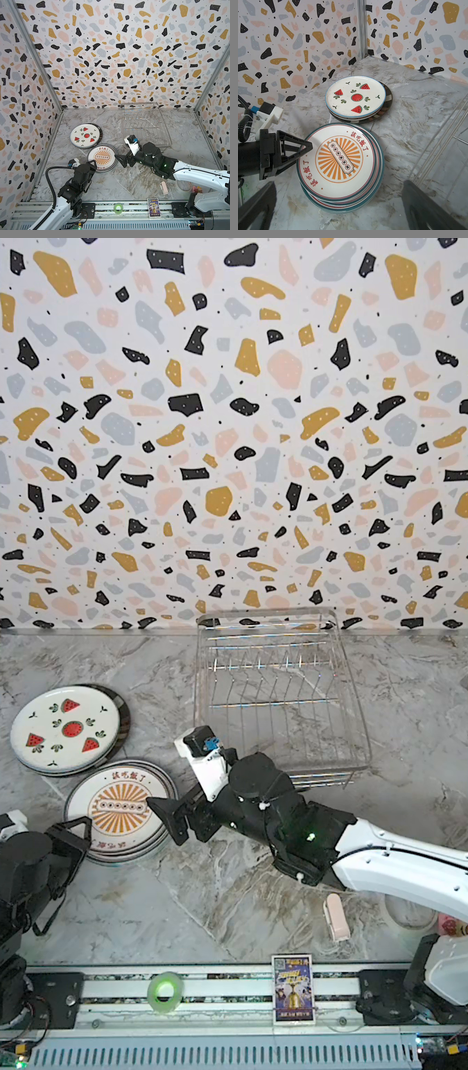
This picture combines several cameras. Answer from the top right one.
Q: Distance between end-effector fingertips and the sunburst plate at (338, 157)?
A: 225 mm.
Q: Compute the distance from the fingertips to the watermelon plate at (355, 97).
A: 371 mm.
